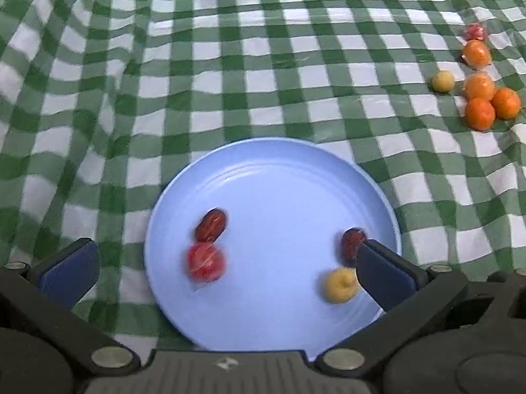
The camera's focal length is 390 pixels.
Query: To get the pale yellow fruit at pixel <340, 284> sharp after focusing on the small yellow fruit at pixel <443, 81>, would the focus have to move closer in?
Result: Yes.
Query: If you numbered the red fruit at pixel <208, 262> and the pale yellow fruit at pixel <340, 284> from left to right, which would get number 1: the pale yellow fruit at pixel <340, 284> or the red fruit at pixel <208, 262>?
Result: The red fruit.
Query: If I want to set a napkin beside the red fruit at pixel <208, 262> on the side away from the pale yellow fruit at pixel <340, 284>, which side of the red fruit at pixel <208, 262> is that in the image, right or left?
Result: Left.
